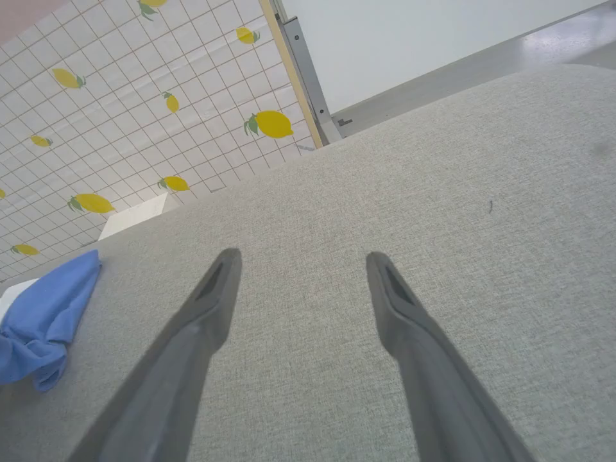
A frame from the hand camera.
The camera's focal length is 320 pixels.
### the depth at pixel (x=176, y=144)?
79.0 centimetres

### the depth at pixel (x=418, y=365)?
7.1 centimetres

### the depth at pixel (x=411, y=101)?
98.1 centimetres

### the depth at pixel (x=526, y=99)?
30.3 centimetres

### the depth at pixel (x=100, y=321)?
27.6 centimetres

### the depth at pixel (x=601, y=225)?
19.3 centimetres

